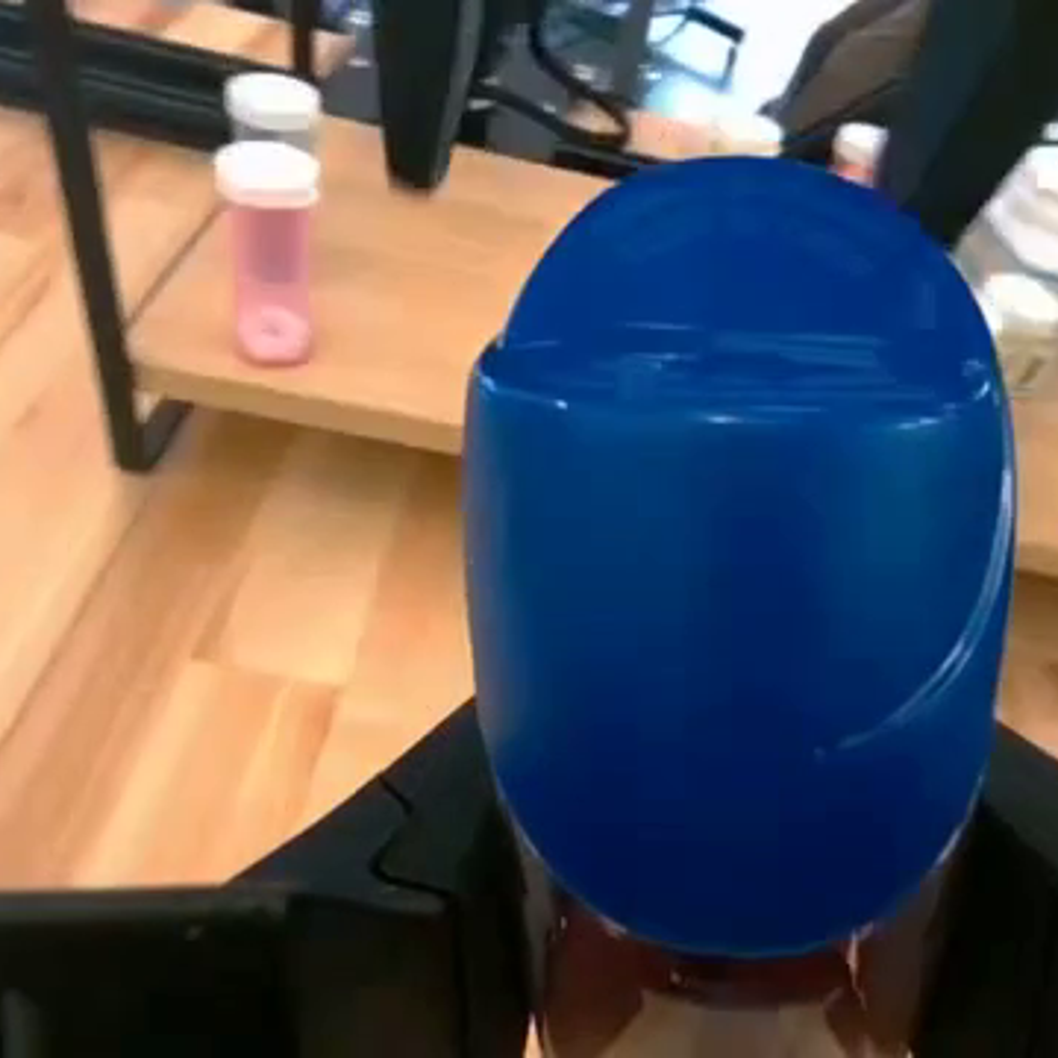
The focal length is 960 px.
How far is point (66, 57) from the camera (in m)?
0.22
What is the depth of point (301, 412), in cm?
29.3
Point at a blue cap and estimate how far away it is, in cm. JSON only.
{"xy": [739, 504], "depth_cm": 5.7}
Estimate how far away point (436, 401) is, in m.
0.30
